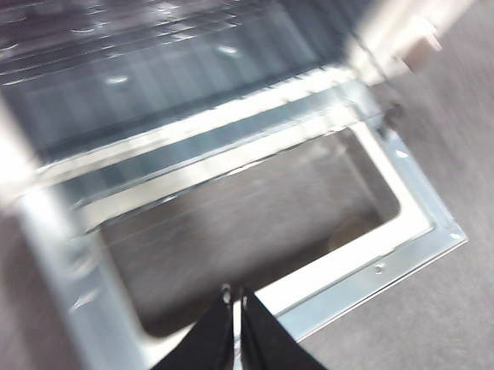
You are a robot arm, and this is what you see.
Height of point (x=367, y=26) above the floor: 11.1 centimeters.
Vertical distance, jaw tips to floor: 17.0 centimeters.
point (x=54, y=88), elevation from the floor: 1.7 centimeters.
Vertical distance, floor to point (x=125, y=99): 2.2 centimeters.
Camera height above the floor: 30.1 centimeters.
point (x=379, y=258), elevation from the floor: 4.1 centimeters.
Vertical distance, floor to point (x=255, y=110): 4.2 centimeters.
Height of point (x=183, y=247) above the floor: 0.0 centimeters.
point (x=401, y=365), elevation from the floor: 0.0 centimeters.
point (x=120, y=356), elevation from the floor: 4.2 centimeters.
